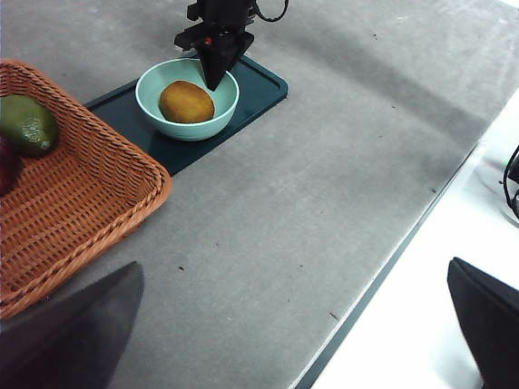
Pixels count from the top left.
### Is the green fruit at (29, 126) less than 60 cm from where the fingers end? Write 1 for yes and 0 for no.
1

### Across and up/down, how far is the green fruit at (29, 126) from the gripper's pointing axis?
left by 28.0 cm, down by 3.6 cm

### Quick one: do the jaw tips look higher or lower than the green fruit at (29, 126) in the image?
lower

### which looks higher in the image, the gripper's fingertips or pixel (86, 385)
the gripper's fingertips

